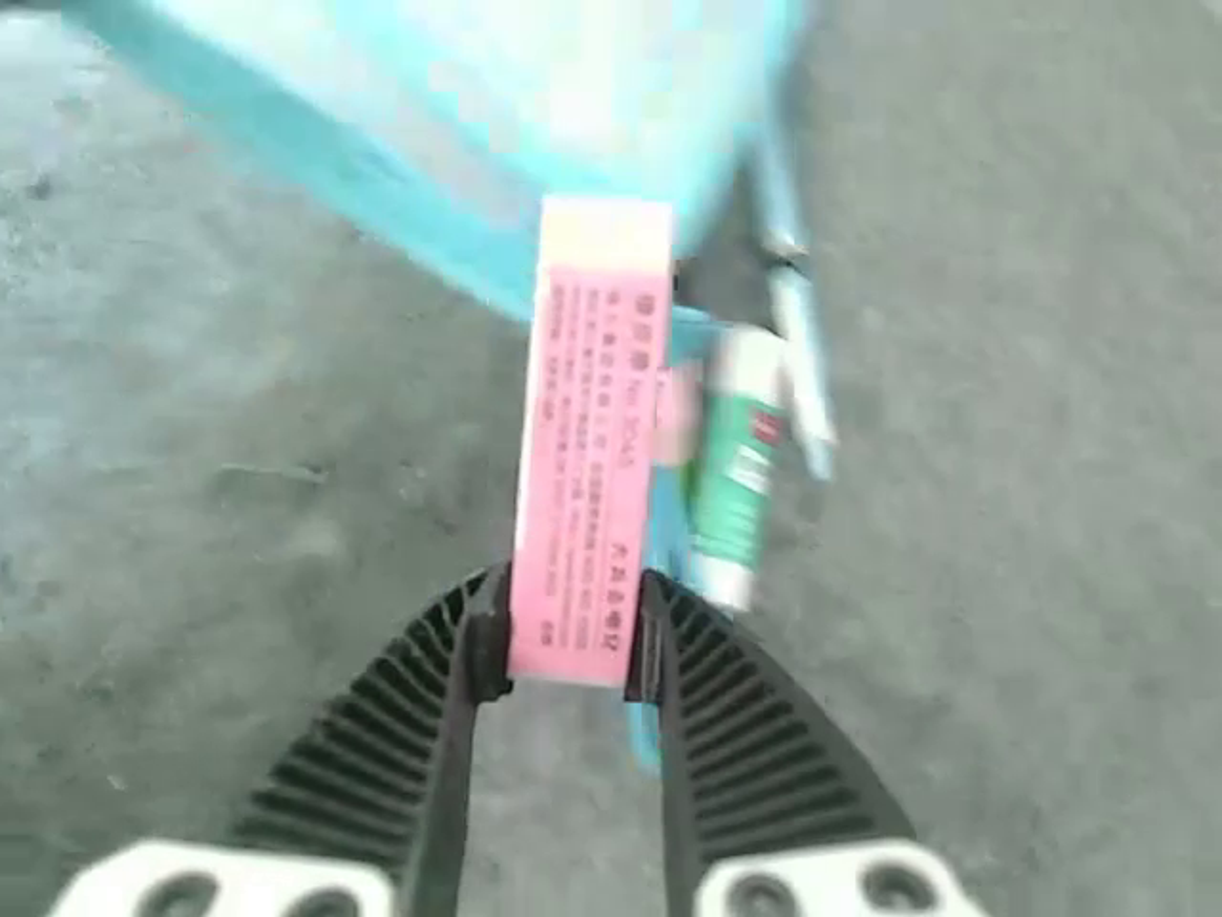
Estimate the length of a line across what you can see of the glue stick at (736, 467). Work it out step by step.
Actual size ~ 2.2 cm
Opposite edges: (701, 463), (769, 472)
Size in pixels = sqrt((769 - 701)**2 + (472 - 463)**2) = 69 px
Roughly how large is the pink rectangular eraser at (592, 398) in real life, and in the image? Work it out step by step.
Actual size ~ 6.8 cm
Opposite edges: (566, 680), (612, 199)
Size in pixels = sqrt((612 - 566)**2 + (680 - 199)**2) = 483 px
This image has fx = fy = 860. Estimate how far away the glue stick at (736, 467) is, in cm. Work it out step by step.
Distance = focal length * actual size / size in pixels = 860 * 2.2 / 69 = 27.4 cm
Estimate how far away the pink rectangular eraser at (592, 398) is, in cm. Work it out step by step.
Distance = focal length * actual size / size in pixels = 860 * 6.8 / 483 = 12.1 cm
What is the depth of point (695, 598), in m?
0.127
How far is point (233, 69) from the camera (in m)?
0.159
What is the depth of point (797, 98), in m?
0.297
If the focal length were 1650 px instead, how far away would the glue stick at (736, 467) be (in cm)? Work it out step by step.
Distance = focal length * actual size / size in pixels = 1650 * 2.2 / 69 = 52.6 cm
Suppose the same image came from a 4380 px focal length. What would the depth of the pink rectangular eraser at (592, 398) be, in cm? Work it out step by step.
Distance = focal length * actual size / size in pixels = 4380 * 6.8 / 483 = 61.7 cm
